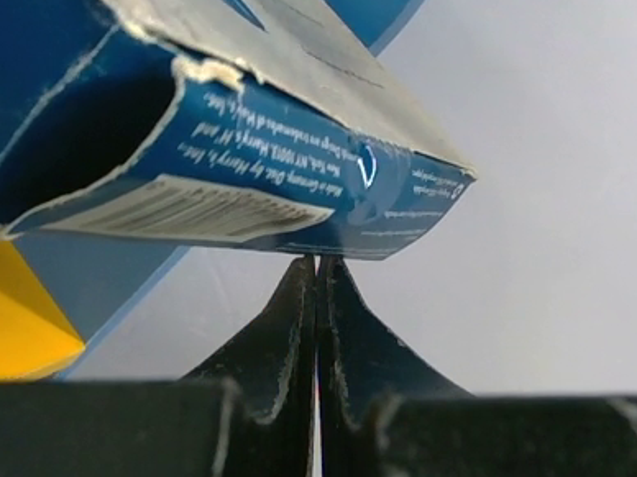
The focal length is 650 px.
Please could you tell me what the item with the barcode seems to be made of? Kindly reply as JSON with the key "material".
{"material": "cardboard"}
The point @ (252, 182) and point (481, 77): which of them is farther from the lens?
Point (481, 77)
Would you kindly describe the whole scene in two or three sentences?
A blue box with a pale upper face, small white print and a barcode fills much of the upper left, and its near end looks open and scuffed. Part of a bright yellow object shows at the left edge, near some blue areas, against a plain light grey background. Dark gripper fingers reach up from the bottom of the view.
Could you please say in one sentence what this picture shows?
It is a close-up of a worn blue and pale-coloured box with small white print and a barcode, seen just beyond the dark fingers of a gripper.
